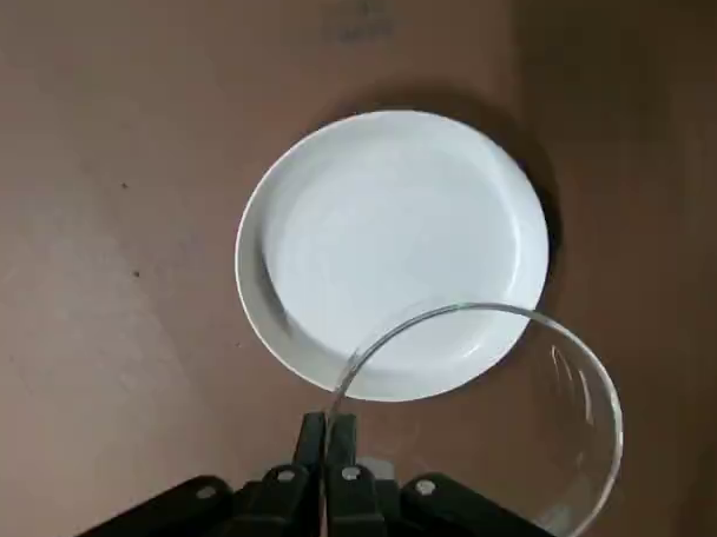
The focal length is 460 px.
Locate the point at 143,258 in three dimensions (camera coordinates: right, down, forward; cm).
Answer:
(-13.4, -0.6, 28.4)

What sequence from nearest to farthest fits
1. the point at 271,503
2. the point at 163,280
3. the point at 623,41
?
the point at 271,503 < the point at 623,41 < the point at 163,280

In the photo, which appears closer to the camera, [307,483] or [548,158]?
[307,483]

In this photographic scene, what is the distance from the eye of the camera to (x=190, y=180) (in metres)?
0.266

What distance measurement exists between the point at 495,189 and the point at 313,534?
208 mm

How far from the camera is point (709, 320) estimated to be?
308 mm

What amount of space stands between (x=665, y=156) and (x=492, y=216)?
0.105 m

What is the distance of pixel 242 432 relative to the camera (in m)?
0.340

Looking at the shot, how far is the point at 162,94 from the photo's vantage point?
247 mm

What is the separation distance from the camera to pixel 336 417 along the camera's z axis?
0.146 m

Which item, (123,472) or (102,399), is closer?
(102,399)

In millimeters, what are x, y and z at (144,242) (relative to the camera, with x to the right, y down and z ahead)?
(-132, -16, 280)

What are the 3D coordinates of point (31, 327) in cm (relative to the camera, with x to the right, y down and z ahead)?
(-21.8, 4.0, 30.1)

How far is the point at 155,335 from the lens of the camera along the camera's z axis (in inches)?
12.03

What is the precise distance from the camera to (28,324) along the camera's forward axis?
0.300m

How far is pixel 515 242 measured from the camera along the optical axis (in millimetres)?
277

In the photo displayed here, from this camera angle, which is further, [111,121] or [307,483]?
[111,121]

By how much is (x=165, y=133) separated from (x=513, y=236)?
0.690 ft

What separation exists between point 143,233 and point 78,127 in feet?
0.220

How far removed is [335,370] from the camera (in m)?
0.311

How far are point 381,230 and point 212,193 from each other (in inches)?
4.02

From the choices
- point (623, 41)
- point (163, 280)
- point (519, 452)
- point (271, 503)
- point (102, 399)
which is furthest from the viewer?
point (519, 452)

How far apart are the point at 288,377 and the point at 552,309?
18.6 cm
